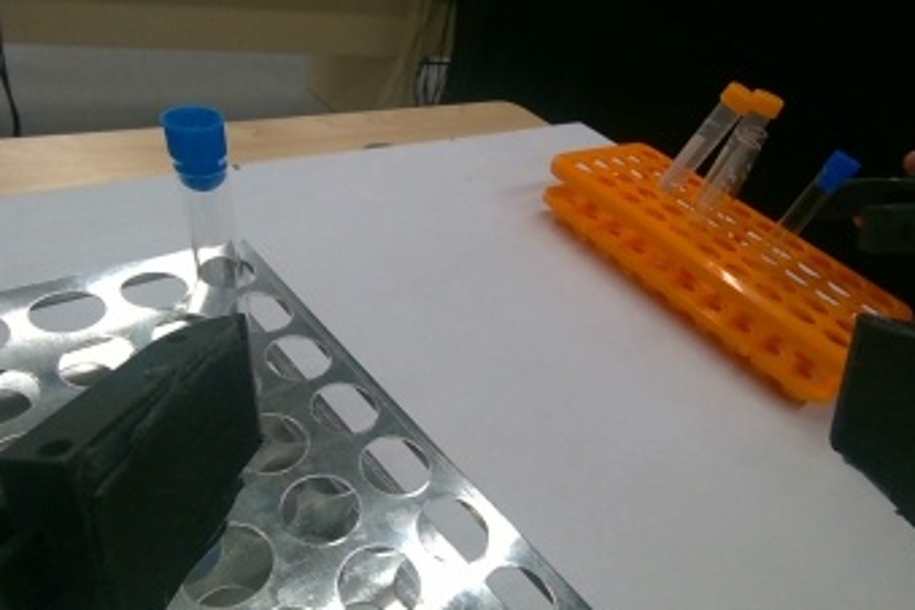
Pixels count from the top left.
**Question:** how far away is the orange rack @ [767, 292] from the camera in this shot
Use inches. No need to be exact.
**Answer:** 14

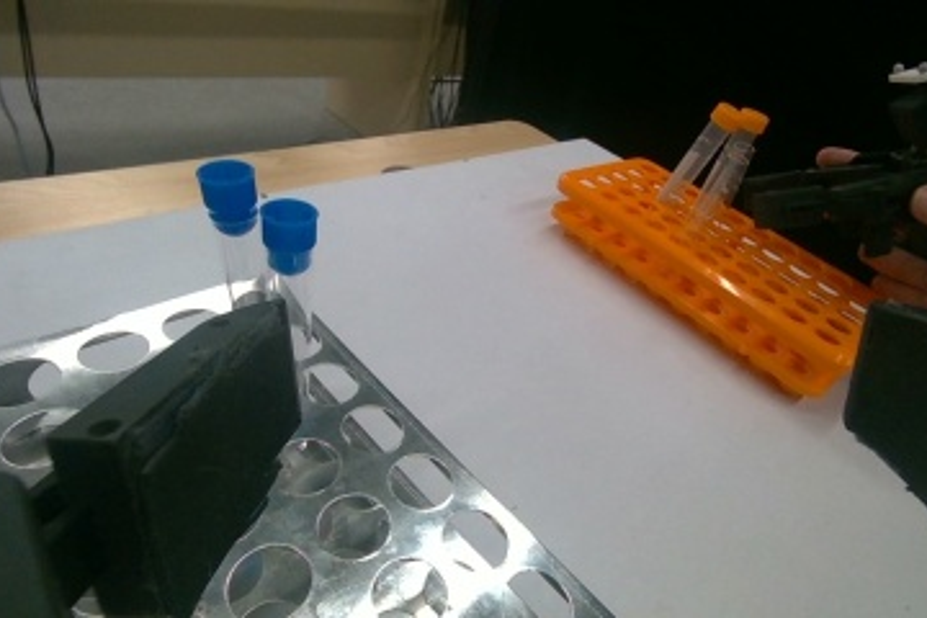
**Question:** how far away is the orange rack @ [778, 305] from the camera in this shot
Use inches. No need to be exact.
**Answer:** 14

